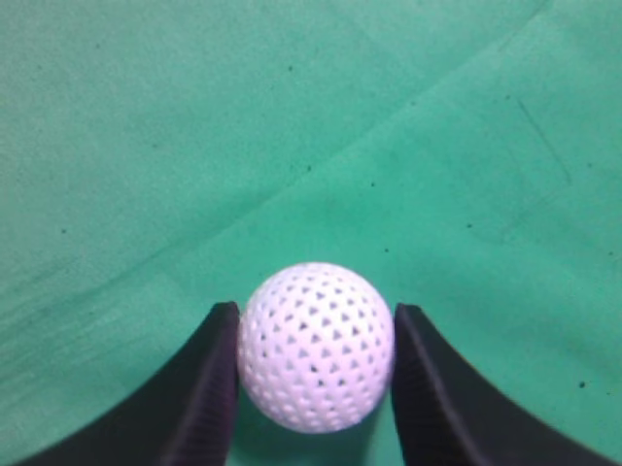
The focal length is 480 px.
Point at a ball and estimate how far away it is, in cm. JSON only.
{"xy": [317, 347], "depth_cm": 9.9}
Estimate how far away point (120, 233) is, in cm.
13.5
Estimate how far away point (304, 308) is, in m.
0.10
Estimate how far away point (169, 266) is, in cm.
13.7
